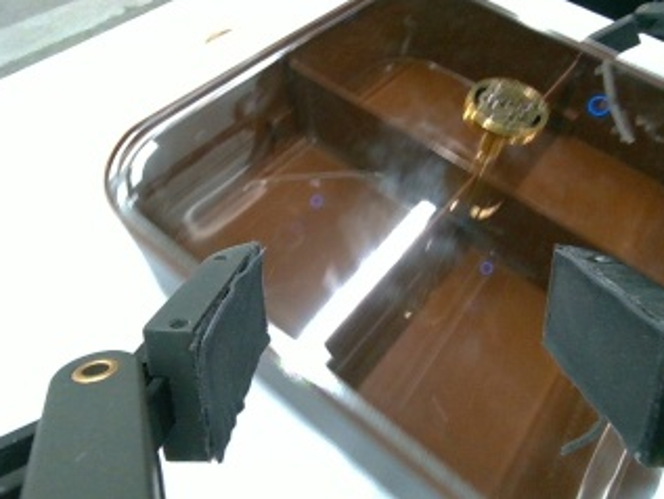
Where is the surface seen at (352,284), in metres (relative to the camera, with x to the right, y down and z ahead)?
(0.011, 0.018, 0.235)

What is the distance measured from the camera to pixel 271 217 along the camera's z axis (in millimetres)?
257

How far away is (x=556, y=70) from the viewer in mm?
268

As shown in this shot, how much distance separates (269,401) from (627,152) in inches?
10.15

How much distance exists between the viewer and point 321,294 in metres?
0.232

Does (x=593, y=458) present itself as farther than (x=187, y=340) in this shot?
Yes

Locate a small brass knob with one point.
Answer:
(503, 107)

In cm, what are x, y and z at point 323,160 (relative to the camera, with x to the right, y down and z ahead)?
(-0.5, -5.4, 27.9)

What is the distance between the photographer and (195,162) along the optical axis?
244mm

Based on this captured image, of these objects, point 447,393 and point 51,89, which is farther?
point 51,89

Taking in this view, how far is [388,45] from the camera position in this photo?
0.318 metres

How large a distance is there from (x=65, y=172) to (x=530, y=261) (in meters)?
0.284

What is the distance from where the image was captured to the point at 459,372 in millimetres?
210

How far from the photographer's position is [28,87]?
340 millimetres

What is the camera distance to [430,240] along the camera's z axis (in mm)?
248

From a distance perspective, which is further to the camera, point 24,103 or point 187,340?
point 24,103

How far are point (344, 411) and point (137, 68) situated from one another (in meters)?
0.323

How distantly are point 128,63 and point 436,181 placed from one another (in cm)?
26.2
